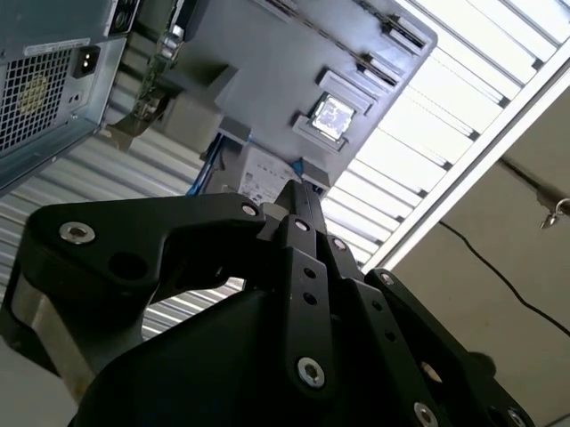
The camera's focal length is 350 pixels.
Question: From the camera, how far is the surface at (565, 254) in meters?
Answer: Looks like 1.400 m.

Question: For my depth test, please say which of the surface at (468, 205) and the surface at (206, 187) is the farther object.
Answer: The surface at (468, 205), it's more distant.

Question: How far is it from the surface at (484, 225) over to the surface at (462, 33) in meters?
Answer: 1.195 m or so.

